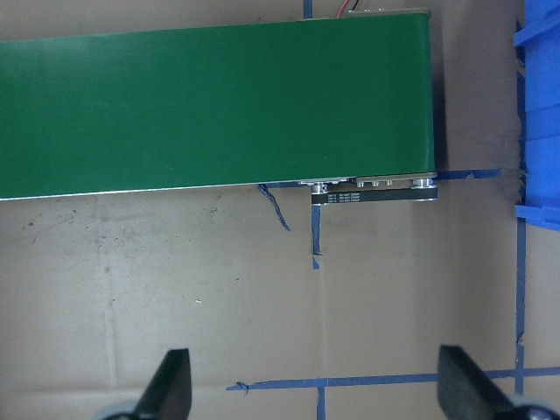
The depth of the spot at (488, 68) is 45.6 centimetres.
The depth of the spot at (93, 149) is 39.2 centimetres.
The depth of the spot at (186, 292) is 47.6 centimetres.
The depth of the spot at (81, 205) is 46.7 centimetres.
